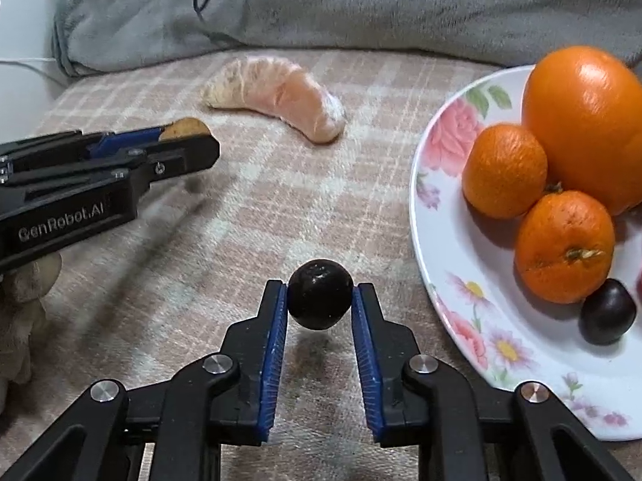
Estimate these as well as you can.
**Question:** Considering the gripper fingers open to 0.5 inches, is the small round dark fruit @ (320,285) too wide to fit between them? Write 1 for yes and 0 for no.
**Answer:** 1

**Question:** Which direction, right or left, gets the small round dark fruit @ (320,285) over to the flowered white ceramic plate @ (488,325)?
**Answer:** right

